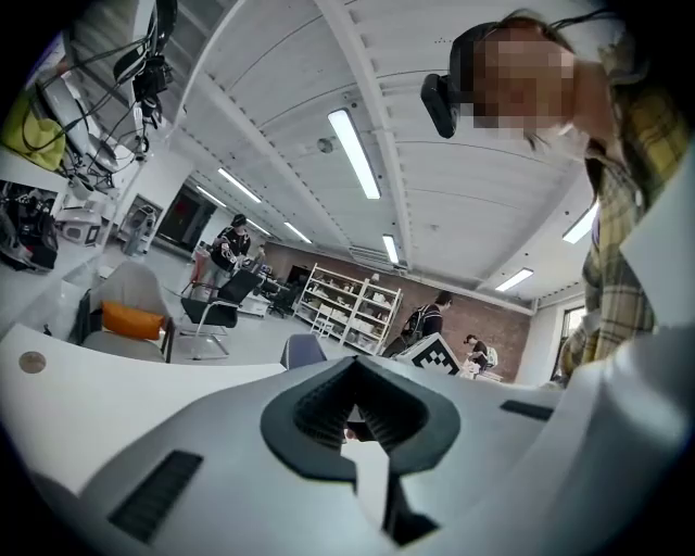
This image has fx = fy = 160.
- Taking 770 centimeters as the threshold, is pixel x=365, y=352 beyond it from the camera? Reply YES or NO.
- NO
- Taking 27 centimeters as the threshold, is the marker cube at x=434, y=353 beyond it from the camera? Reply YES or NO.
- NO
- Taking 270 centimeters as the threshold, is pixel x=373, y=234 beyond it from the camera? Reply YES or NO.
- YES
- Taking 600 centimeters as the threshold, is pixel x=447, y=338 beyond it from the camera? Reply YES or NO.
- NO
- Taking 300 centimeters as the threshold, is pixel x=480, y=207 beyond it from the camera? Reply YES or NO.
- NO
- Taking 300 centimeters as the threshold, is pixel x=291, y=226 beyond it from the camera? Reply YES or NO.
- YES
